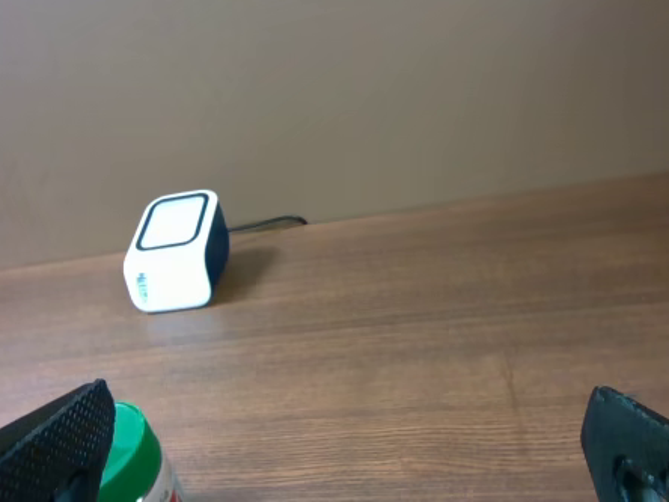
(1) Could the gripper sweep through the whole left half of the photo and hit the jar?
Solution: yes
(2) Want the jar farther from the image centre? Push it from which side, right or left?
Solution: right
(3) If the gripper visits the scanner and then comes home, is the outward part of the trip rightward as seen from the wrist camera?
Solution: no
(4) Could the gripper sweep through the whole left half of the photo and hit the scanner?
Solution: yes
